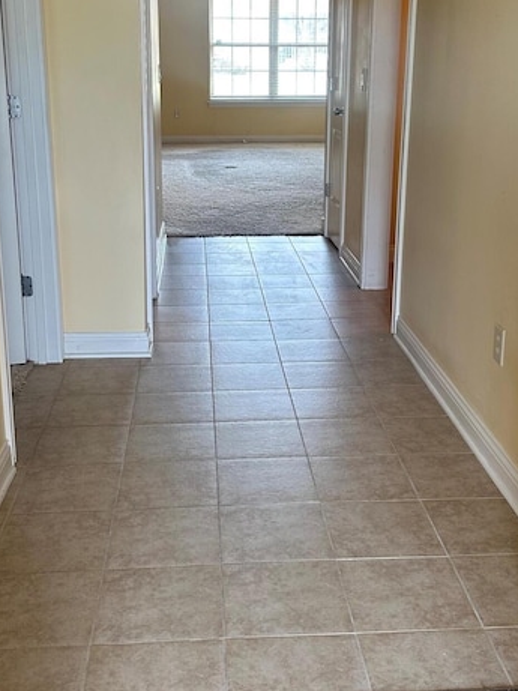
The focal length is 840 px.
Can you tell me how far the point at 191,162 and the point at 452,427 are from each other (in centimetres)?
703

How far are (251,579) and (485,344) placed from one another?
1135 mm

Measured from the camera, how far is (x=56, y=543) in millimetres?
2422

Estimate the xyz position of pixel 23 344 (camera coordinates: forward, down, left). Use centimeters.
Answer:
(371, -1, 103)

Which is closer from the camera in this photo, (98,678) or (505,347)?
(98,678)

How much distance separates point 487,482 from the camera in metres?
2.74

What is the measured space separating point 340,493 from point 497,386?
61 centimetres

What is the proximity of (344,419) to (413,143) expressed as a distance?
4.33 ft

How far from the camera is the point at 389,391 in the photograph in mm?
3440

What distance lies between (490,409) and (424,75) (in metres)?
1.48

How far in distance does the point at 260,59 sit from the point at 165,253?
663 cm

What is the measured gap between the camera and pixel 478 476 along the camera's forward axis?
2781 millimetres

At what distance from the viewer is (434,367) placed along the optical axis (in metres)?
3.44

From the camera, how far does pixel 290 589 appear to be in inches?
87.9

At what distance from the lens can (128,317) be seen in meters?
3.76

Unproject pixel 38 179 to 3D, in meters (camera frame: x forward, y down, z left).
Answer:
(3.42, -0.69, 0.91)

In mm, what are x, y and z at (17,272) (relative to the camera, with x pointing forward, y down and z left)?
(3535, -310, 1017)

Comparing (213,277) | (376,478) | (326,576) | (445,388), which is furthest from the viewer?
(213,277)

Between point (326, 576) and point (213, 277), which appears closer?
point (326, 576)

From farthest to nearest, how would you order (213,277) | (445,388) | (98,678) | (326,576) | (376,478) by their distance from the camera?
(213,277) → (445,388) → (376,478) → (326,576) → (98,678)

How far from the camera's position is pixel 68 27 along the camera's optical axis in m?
3.33

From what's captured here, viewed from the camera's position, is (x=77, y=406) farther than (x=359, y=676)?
Yes

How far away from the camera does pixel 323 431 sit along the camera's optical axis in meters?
3.08
